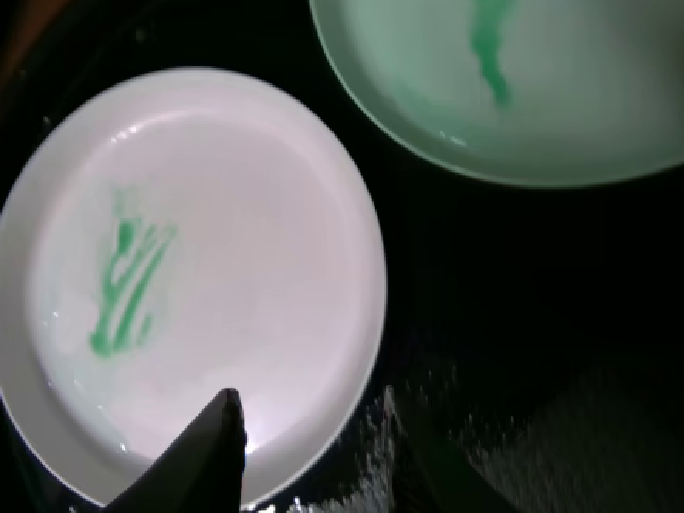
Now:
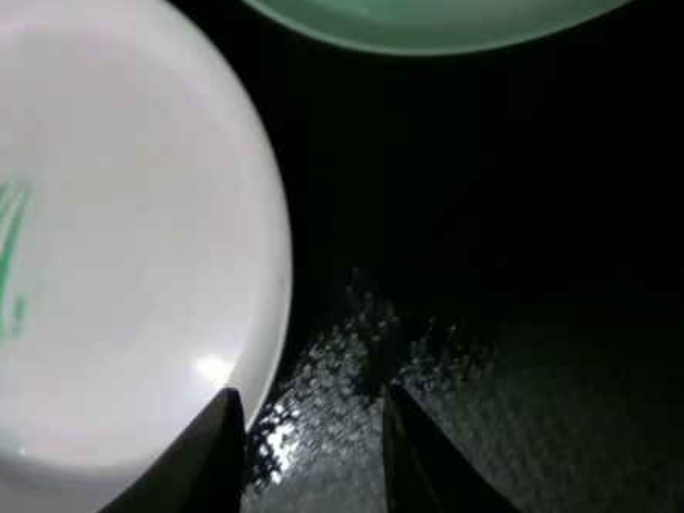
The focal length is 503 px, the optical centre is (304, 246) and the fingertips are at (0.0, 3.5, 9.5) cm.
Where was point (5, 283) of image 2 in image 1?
[138, 304]
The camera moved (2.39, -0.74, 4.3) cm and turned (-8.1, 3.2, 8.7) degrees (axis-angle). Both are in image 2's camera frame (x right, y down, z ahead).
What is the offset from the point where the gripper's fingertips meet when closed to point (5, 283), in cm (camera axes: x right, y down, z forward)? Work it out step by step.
Same point in image 1: (138, 304)
Lens distortion: small
Corrected for the turn = (138, 304) rotated by (8.1, -3.2, -8.7) degrees = (114, 260)
Disparity in x = 114 − 5 = 109 px
Pixels from centre = 114 − 304 = -190 px
Depth = (focal length × move right − pixels from centre × move ahead) / disparity = (503 × 2.39 − (-190) × 4.3) / 109 = (1202.17 − (-817)) / 109 = 2019.17 / 109 = 18.5 cm
Right of the camera = (x − centre x) × depth / focal length = (5 − 304) × 18.5 / 503 = -11.0 cm
Down from the camera = (y − centre y) × depth / focal length = (283 − 246) × 18.5 / 503 = 1.4 cm
Offset = (right, down, depth) − fingertips = (-11.0, 1.4, 18.5) − (0.0, 3.5, 9.5) = (-11.0, -2.1, 9.0) cm
Would the fingertips close on that exact spot? no
